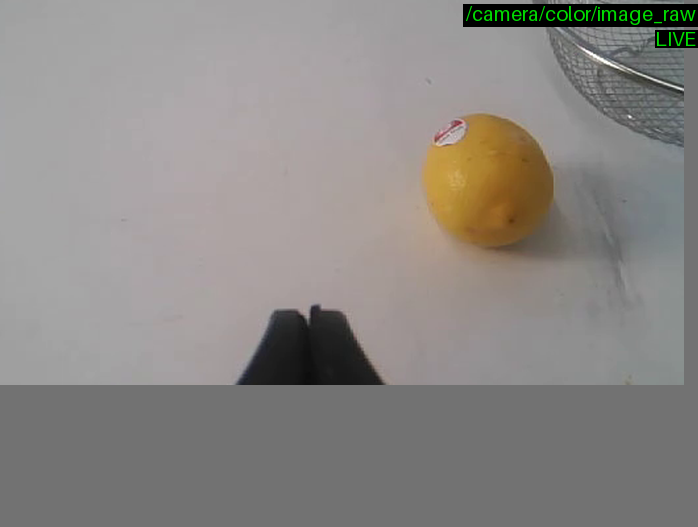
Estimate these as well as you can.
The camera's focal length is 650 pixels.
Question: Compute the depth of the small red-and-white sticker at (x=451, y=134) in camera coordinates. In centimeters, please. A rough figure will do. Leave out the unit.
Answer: 29

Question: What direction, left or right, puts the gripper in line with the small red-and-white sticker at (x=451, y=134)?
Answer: right

